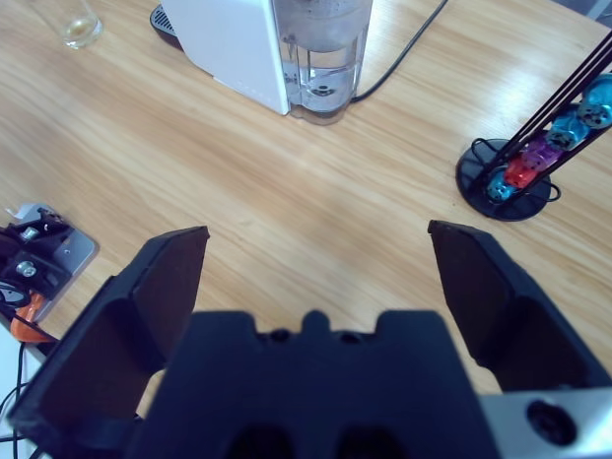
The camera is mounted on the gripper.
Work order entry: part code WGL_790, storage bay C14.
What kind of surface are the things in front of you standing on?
A light wooden tabletop
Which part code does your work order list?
WGL_790
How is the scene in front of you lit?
Brightly and fairly evenly
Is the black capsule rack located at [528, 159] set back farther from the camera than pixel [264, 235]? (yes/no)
No
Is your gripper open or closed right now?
Your gripper is open, with its two fingers spread apart.
